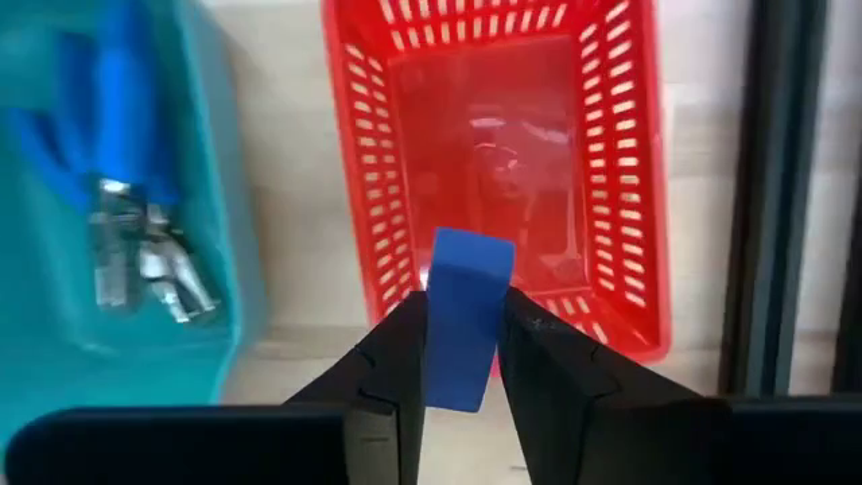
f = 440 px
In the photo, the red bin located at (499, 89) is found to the right of the gripper.
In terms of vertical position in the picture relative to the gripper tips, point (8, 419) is further down.
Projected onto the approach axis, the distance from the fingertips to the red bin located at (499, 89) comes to 0.125m.
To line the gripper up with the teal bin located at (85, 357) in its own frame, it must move 0.089m down.
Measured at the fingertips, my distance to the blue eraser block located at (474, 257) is 0.017m.
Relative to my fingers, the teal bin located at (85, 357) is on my left.
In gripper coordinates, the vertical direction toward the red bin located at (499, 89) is up.
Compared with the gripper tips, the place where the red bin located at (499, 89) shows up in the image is higher.
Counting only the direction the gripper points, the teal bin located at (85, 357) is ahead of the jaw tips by 0.107m.
